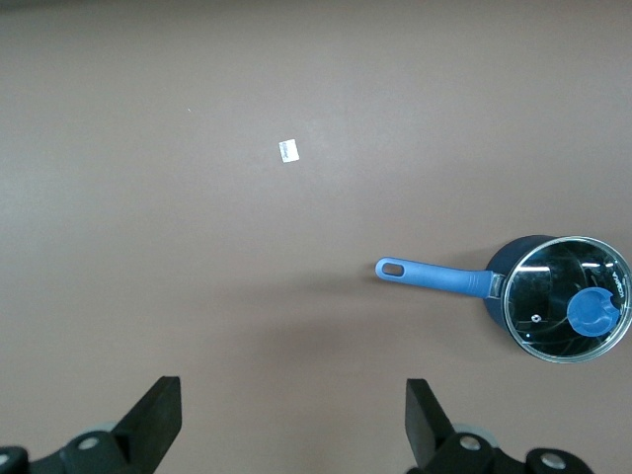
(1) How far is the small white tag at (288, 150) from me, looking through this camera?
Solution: Roughly 57 centimetres from the viewpoint.
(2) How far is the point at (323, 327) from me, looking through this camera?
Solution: Roughly 60 centimetres from the viewpoint.
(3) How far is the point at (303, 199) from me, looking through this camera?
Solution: Roughly 58 centimetres from the viewpoint.
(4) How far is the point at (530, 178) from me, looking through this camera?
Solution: Roughly 57 centimetres from the viewpoint.
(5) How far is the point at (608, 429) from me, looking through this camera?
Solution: Roughly 61 centimetres from the viewpoint.
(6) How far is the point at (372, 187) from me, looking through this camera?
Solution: Roughly 58 centimetres from the viewpoint.
